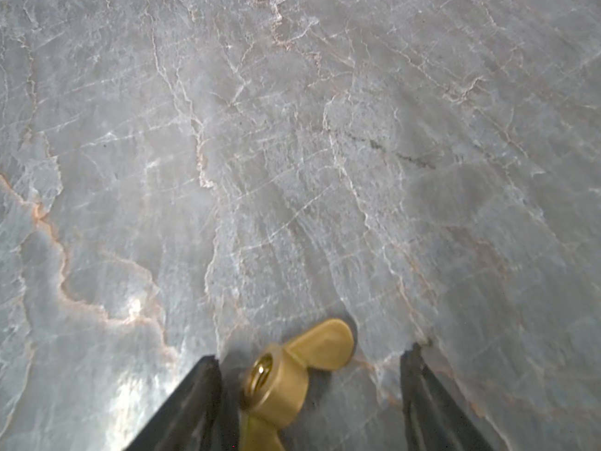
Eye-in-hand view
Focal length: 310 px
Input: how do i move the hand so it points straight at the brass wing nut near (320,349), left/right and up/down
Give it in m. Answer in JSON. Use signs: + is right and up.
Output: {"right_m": 0.006, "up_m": 0.009}
